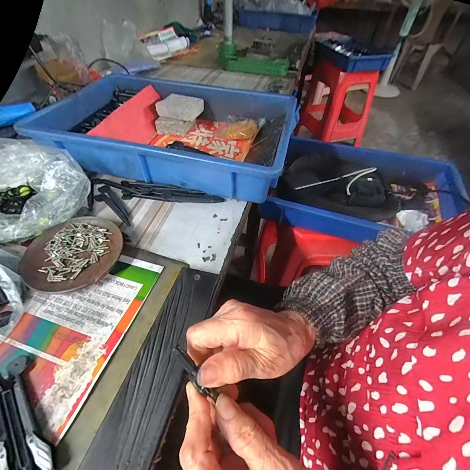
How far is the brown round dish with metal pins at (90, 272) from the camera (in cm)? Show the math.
Edge pixels: (20, 274), (122, 236)
Real span: about 14.2 cm
Apparent span = sqrt((122 - 20)^2 + (274 - 236)^2) = 109 px
Focal length: about 250 px
Distance = focal length * real span / apparent span = 250 * 14.2 / 109 = 32.6 cm
